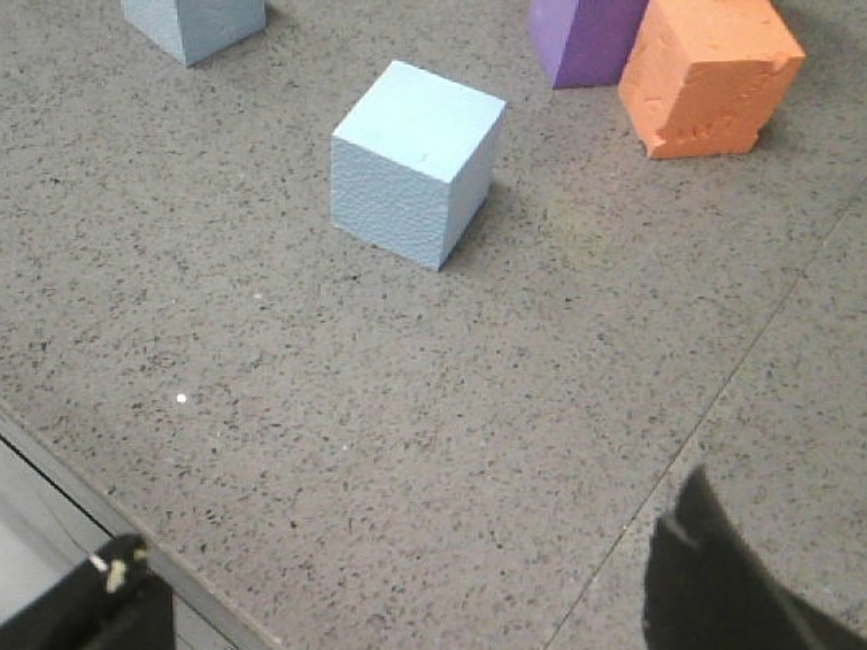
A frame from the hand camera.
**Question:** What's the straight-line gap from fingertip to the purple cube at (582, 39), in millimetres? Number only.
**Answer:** 403

